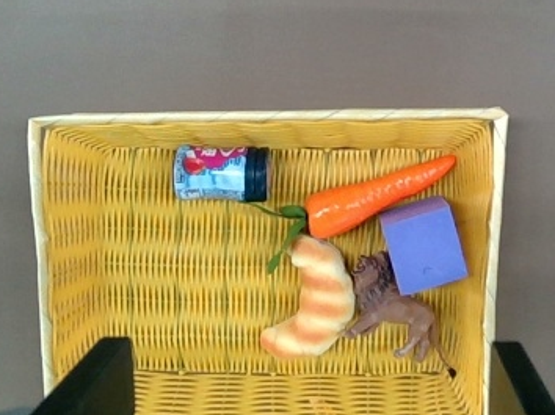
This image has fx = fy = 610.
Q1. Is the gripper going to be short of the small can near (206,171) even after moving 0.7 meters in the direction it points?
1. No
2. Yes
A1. 1

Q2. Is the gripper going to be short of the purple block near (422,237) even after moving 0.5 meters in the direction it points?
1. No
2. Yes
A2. 1

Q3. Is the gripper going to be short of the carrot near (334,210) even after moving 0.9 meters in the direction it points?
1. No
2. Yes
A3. 1

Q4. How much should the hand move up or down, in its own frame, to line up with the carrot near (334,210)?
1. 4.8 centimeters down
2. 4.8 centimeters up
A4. 1

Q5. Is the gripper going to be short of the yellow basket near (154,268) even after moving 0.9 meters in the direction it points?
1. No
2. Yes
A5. 1

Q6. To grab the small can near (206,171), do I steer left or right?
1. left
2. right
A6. 1

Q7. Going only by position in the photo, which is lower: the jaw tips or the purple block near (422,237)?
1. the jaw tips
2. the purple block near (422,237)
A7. 1

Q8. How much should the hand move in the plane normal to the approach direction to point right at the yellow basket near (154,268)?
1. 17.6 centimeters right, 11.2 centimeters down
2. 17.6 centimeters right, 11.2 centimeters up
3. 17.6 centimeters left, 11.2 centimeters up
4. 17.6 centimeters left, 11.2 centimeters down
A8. 4

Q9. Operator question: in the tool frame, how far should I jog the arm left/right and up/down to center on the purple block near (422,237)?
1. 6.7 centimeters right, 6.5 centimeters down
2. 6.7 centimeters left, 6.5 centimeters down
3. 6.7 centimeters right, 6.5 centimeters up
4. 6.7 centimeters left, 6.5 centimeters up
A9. 1

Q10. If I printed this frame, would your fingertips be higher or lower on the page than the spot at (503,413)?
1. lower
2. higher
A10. 2

